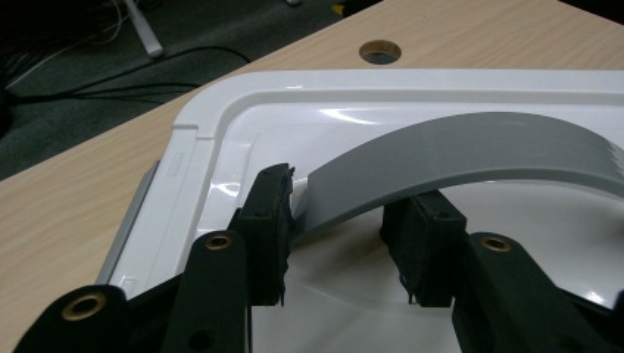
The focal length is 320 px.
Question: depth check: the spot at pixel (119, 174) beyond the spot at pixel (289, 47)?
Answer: no

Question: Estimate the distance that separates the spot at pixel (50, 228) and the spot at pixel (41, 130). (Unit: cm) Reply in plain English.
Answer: They're about 131.2 cm apart.

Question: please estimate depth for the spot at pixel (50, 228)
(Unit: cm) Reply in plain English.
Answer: Its depth is about 27.0 cm.

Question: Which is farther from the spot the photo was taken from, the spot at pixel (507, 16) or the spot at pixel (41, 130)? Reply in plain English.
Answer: The spot at pixel (41, 130), I'd say.

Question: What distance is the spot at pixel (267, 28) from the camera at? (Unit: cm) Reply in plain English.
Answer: About 156.2 cm from the camera.

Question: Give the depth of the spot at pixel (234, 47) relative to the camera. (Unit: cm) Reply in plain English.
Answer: Around 148.8 cm.

